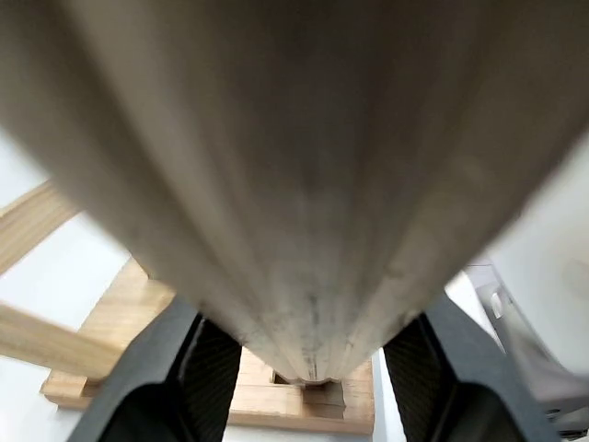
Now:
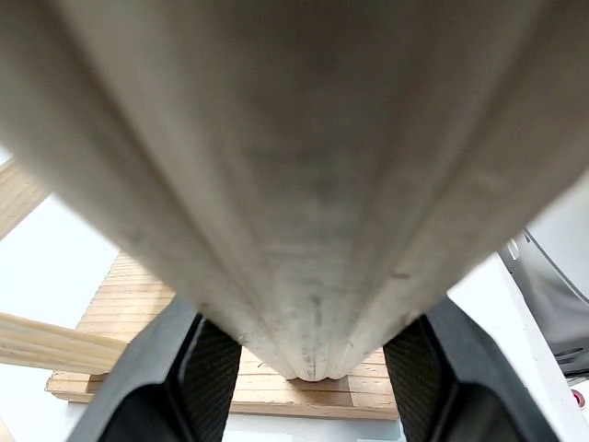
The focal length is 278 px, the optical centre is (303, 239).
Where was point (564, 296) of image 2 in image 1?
[542, 357]
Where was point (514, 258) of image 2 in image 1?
[497, 317]
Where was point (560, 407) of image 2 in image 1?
out of view
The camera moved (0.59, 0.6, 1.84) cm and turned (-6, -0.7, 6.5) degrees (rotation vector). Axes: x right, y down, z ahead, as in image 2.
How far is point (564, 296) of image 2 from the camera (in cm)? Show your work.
Match in image 1: (542, 357)
Lens distortion: small
Without the rotation = (542, 357) rotated by (6, 0.7, -6.5) degrees = (550, 298)
Shift in x = 550 - 564 = -14 px
Pixels from centre = 550 - 303 = 247 px
Depth = (focal length * move right - pixels from centre * move ahead) / shift = (278 * 0.59 - 247 * 1.84) / (-14) = (164.02 - 454.48) / (-14) = -290.46 / (-14) = 20.7 cm
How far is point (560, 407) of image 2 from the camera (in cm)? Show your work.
Match in image 1: out of view, so can't triangulate
Depth by eye ≈ 16.2 cm
